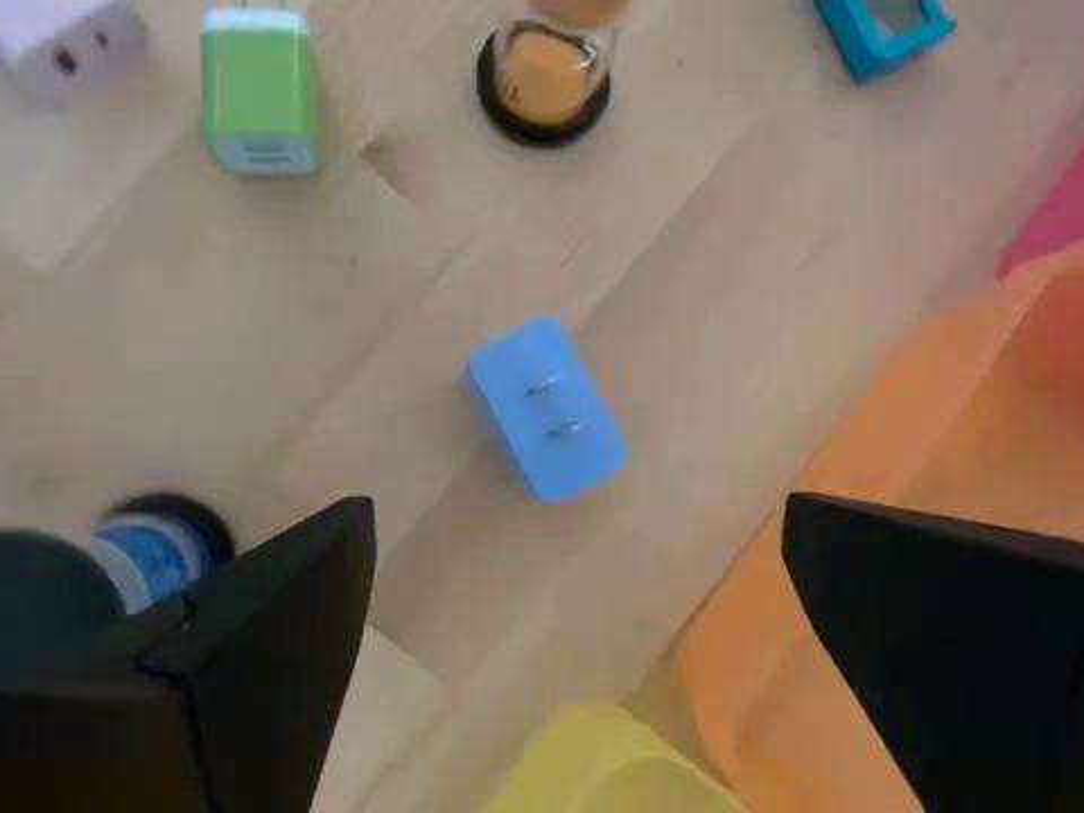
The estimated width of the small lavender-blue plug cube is three centimetres.
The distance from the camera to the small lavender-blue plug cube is twenty centimetres.
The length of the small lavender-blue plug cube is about five centimetres.
